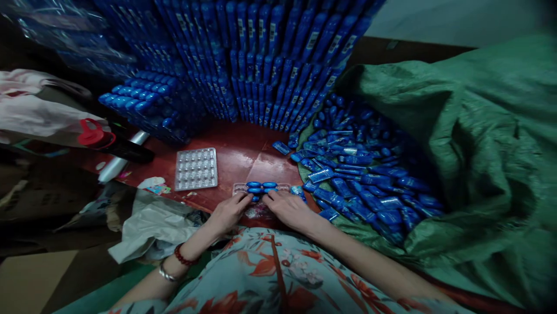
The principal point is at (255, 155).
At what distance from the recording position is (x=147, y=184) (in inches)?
16.76

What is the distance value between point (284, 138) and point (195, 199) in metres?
0.39

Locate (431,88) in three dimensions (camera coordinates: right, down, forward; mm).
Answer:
(350, -177, 272)

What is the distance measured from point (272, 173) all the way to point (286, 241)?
22.4 cm

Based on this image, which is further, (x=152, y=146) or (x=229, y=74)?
(x=152, y=146)

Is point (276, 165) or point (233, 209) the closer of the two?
point (233, 209)

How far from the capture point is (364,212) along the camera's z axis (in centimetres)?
34.4

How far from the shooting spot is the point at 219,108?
47.2 cm

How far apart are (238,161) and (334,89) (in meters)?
0.44

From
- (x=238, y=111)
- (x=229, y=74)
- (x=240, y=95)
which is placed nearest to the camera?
(x=229, y=74)

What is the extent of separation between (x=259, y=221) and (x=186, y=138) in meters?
0.41

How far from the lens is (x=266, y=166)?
0.45 metres

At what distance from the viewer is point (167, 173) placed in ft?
1.45

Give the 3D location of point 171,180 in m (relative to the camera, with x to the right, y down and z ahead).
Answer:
(-0.265, 0.101, 0.432)

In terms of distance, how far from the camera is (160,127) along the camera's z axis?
37.2cm

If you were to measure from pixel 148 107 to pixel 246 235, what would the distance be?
1.470 ft

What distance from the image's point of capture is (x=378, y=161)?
433mm

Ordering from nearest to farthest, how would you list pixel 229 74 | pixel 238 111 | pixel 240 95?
pixel 229 74 < pixel 240 95 < pixel 238 111

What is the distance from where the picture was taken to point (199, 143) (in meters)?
0.50

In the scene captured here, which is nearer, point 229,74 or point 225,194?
point 229,74

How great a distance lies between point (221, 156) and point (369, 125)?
19.88 inches

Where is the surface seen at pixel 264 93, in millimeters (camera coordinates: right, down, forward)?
(25, -218, 360)

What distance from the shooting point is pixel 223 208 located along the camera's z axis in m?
0.28
